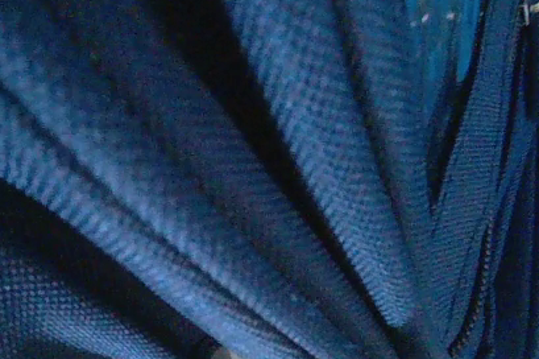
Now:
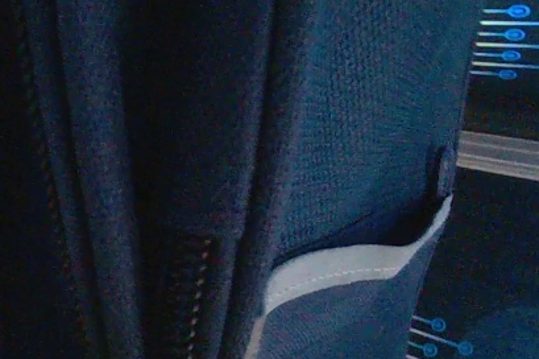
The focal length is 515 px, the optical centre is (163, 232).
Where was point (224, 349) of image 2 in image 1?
moved
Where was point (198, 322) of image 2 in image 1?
moved
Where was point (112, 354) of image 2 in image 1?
moved
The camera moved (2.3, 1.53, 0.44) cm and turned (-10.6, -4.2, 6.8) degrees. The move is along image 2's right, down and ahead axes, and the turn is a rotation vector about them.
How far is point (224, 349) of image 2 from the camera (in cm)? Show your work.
Same point in image 1: it moved, so can't triangulate
Estimated depth: about 7.1 cm
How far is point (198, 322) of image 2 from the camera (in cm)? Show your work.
Same point in image 1: it moved, so can't triangulate
Estimated depth: about 6.8 cm
